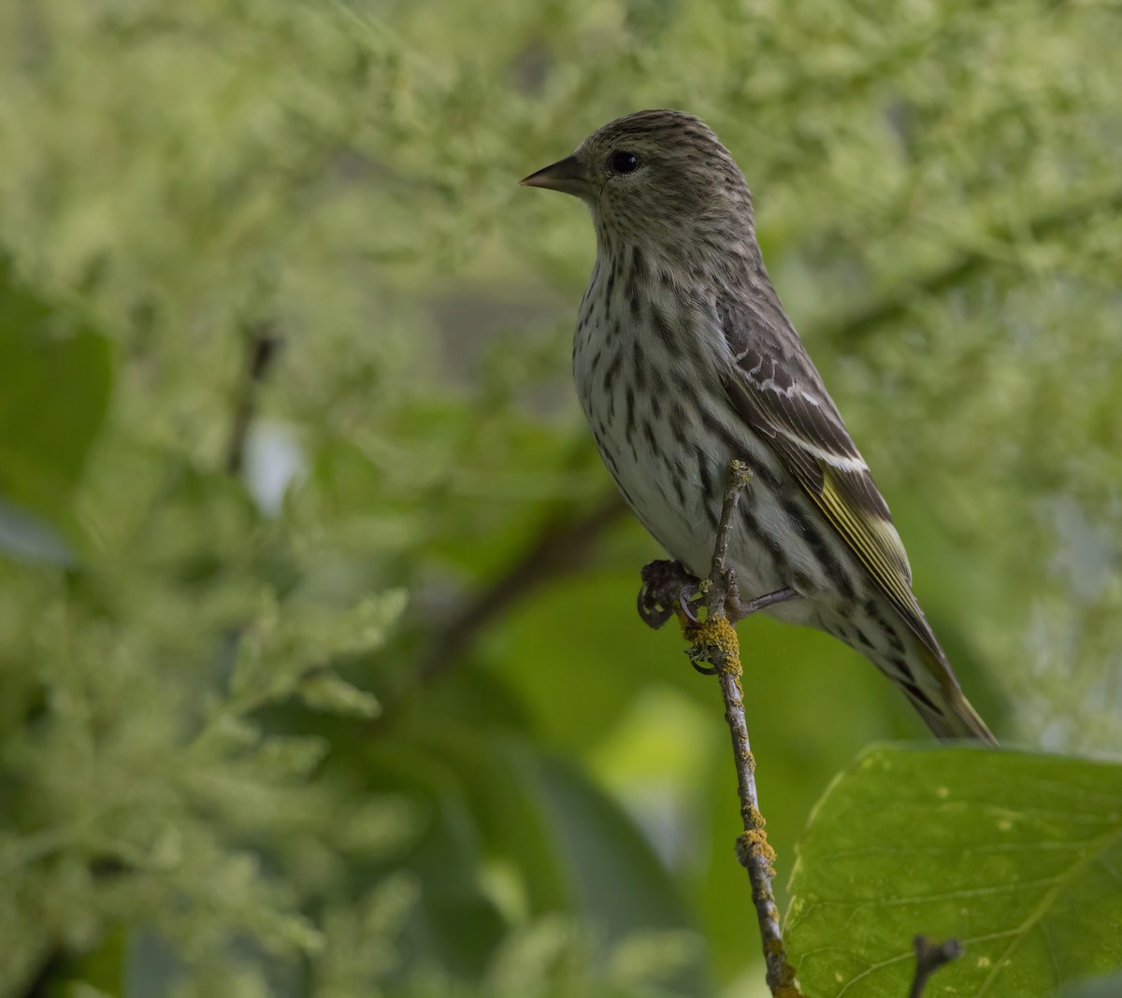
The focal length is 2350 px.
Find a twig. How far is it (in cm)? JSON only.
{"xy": [505, 593], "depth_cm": 44.3}
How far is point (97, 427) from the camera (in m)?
0.404
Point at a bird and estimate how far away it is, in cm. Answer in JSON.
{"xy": [728, 405], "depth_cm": 40.7}
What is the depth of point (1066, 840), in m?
0.297
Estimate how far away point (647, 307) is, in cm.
40.7
